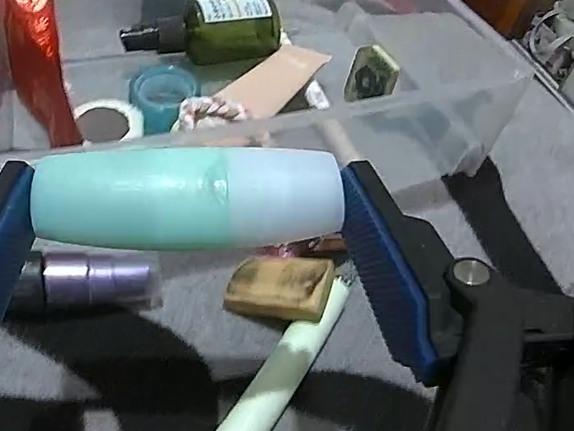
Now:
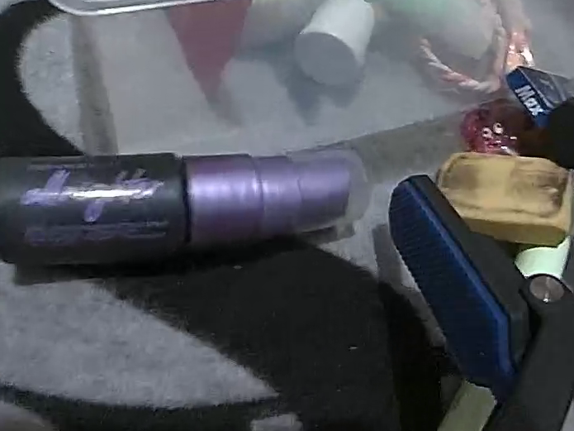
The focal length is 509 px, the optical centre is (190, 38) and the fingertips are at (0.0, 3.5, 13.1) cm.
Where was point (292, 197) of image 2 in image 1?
[108, 281]
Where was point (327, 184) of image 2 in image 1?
[132, 274]
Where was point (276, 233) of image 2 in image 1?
[103, 302]
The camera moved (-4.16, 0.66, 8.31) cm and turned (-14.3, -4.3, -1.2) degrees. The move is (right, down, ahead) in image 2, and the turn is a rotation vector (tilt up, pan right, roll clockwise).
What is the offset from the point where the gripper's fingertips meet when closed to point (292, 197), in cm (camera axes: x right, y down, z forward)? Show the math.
Match in image 1: (108, 281)
Lens distortion: too large to triangulate
Depth: about 11.1 cm
Right of the camera: about 2.4 cm
Down from the camera: about 3.6 cm
From the fingertips = (right, down, depth) - fingertips = (2.4, 3.6, 11.1) - (0.0, 3.5, 13.1) = (2.4, 0.1, -2.0) cm
Would closing now pinch that exact spot? maybe
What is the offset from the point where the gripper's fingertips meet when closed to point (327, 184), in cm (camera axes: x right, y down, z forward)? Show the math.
Match in image 1: (132, 274)
Lens distortion: too large to triangulate
Depth: about 11.4 cm
Right of the camera: about 3.3 cm
Down from the camera: about 3.4 cm
From the fingertips = (right, down, depth) - fingertips = (3.3, 3.4, 11.4) - (0.0, 3.5, 13.1) = (3.3, -0.1, -1.7) cm
Would closing now pinch that exact spot? maybe
